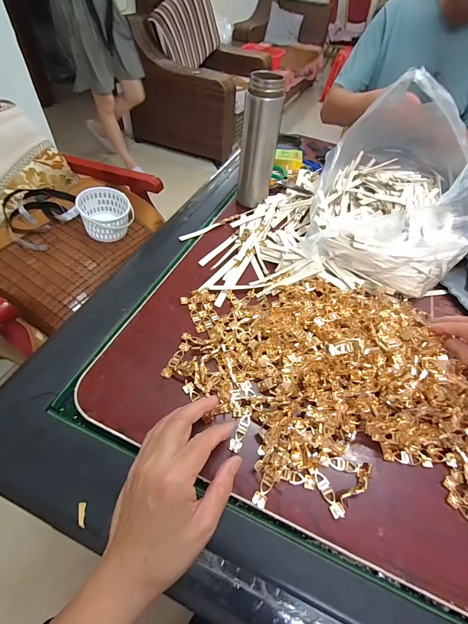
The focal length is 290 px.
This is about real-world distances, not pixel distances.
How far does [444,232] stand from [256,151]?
1.105ft

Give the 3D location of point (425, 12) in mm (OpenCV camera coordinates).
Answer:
(519, -811, 794)

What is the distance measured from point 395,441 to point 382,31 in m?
1.118

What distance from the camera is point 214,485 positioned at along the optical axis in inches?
9.99

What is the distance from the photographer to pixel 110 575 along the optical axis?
218 millimetres

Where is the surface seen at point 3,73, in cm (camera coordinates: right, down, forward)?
(-93.4, -96.6, 119.0)

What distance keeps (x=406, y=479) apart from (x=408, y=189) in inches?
17.35

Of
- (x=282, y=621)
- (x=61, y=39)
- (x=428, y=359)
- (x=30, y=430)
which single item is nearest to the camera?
(x=282, y=621)

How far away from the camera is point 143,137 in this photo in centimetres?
233.6

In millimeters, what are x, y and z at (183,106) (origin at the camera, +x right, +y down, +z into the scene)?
(-362, -1483, 2122)

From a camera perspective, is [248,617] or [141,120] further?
[141,120]

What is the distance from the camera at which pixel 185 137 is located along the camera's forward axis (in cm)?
229.9

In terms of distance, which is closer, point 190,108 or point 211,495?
point 211,495

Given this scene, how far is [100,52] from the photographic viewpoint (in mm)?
1494

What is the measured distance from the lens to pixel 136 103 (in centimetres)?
184.0

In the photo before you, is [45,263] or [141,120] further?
[141,120]

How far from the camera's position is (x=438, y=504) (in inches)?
11.57

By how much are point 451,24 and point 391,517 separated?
117.2 centimetres

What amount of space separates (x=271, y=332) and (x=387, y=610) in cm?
27.2

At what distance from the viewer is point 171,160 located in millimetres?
2479

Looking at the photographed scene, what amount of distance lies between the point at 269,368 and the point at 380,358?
0.415 ft

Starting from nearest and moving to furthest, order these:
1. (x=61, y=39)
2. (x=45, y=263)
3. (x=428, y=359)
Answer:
(x=428, y=359)
(x=45, y=263)
(x=61, y=39)

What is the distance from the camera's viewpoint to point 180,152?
2.418 meters
